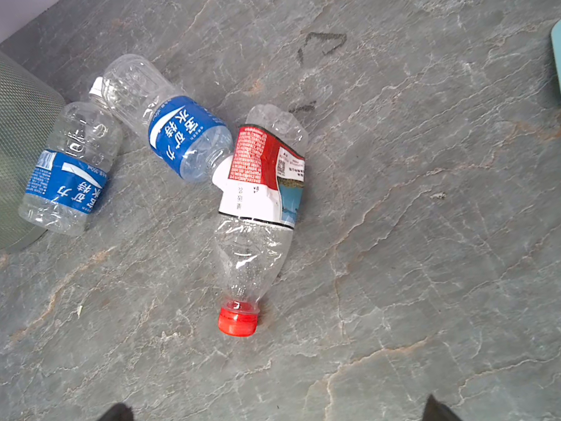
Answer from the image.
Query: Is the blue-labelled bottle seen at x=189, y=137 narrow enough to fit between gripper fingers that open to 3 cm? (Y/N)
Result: N
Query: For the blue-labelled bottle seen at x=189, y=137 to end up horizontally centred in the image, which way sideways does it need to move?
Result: right
